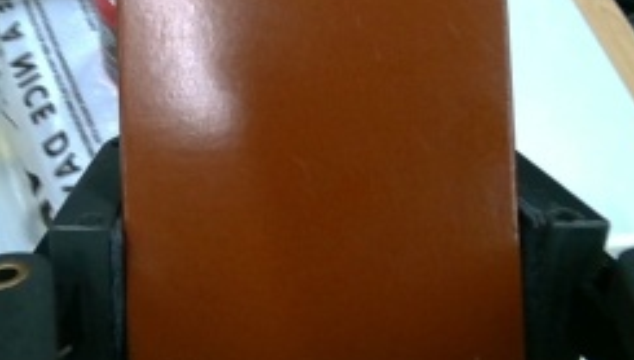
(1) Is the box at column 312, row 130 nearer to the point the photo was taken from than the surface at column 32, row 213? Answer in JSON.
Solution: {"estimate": true}
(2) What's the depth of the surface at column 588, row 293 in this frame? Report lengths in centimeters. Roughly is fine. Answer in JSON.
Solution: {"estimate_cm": 8}
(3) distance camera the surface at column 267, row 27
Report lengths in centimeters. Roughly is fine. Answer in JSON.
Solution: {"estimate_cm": 7}
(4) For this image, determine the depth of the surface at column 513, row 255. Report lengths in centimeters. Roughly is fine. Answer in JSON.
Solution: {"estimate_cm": 8}
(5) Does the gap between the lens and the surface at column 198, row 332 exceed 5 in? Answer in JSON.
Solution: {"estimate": false}
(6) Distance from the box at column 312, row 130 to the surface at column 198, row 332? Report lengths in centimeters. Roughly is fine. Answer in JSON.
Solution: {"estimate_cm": 3}
